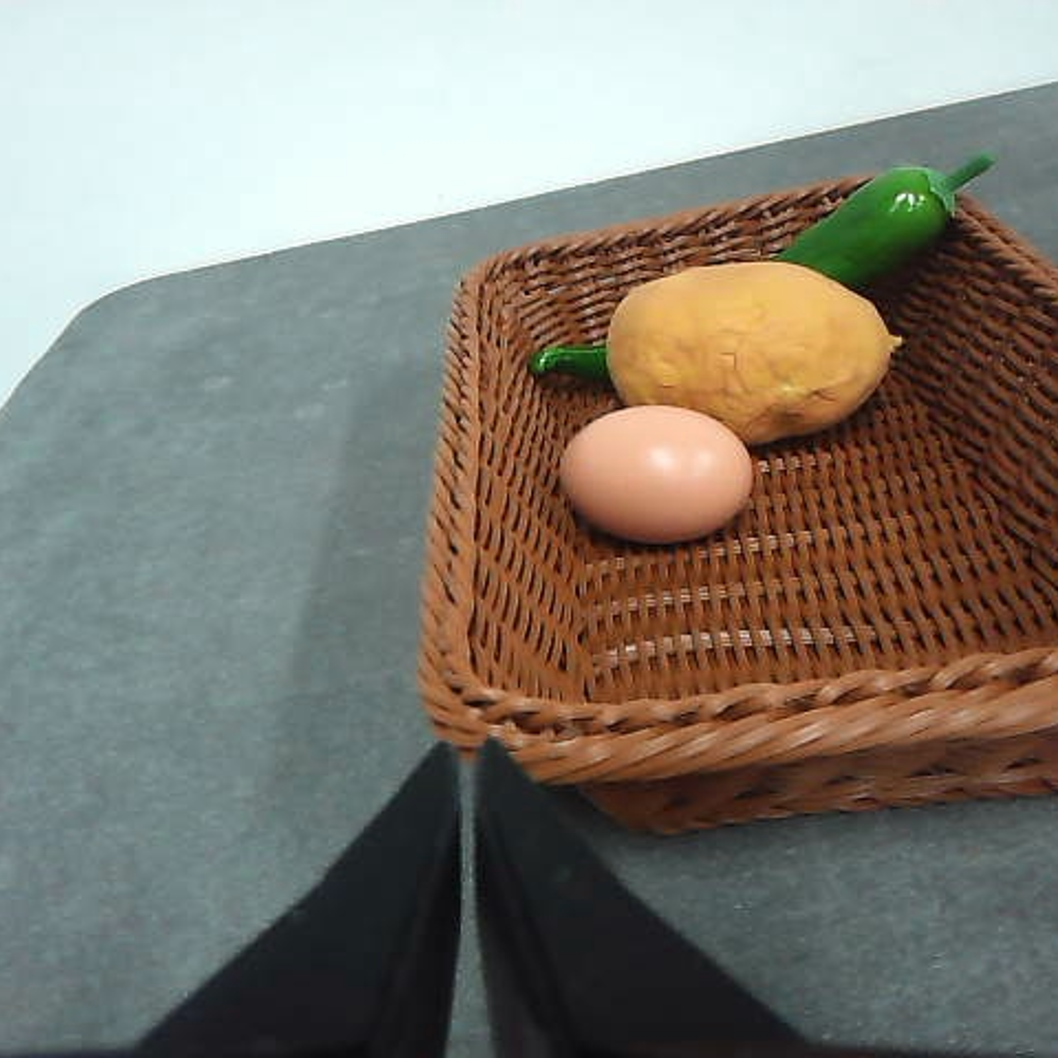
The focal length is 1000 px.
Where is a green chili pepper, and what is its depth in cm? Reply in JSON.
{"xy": [887, 221], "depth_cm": 35.7}
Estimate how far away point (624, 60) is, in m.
0.65
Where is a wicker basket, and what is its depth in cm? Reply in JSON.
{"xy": [519, 664], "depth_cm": 25.0}
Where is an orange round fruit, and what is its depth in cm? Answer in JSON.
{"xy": [750, 351], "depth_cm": 32.1}
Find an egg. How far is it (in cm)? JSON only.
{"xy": [655, 472], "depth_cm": 30.0}
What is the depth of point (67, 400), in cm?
56.5
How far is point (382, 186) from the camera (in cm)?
69.0
